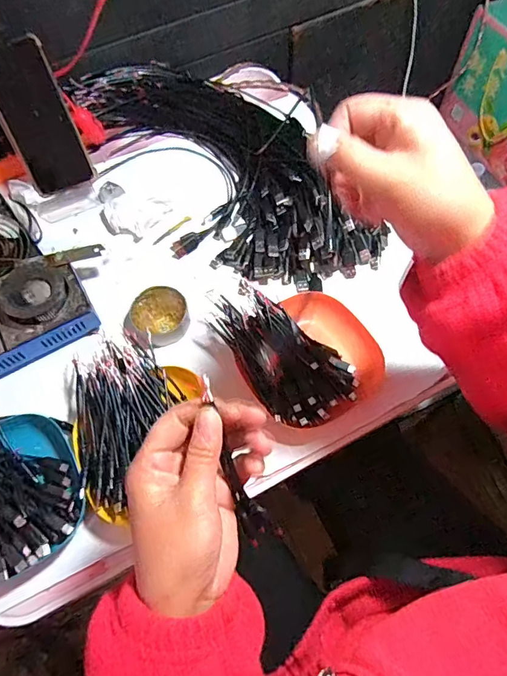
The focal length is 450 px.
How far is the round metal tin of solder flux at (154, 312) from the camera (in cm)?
51.7
